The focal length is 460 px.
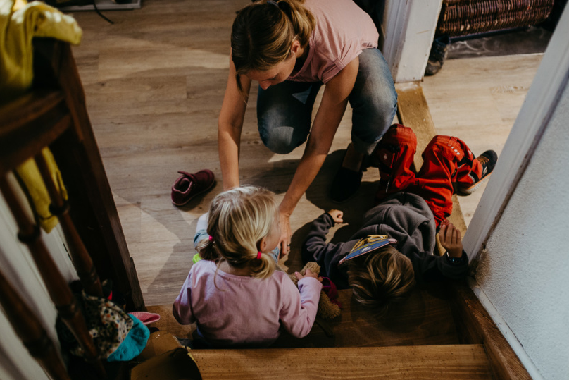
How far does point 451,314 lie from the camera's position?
57.7 inches

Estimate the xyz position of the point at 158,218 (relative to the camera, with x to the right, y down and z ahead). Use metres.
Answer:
(-0.49, 0.11, 1.84)

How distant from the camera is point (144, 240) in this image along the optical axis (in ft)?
5.85

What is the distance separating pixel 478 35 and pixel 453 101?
524 millimetres

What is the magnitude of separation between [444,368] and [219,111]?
147cm

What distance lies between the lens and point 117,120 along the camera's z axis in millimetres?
2141

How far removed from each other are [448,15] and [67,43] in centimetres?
198

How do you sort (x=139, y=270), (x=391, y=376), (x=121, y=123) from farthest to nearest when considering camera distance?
(x=121, y=123)
(x=139, y=270)
(x=391, y=376)

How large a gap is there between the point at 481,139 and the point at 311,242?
3.20ft

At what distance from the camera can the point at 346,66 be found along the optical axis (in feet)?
4.87

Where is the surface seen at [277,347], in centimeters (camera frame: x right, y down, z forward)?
(-2, 47, 137)

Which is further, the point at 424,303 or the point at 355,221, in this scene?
the point at 355,221

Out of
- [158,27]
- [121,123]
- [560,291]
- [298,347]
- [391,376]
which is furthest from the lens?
[158,27]

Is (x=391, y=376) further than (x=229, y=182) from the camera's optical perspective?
No

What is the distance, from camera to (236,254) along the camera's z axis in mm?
1191

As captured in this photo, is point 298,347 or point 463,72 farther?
point 463,72

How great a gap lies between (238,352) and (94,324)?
0.44m

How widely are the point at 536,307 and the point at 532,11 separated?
1.80 m

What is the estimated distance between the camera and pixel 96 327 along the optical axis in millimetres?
908

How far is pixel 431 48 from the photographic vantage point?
224 centimetres

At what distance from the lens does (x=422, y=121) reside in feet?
6.77

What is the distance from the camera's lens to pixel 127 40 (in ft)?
8.13

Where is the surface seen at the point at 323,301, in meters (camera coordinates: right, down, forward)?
(0.12, 0.35, 1.45)
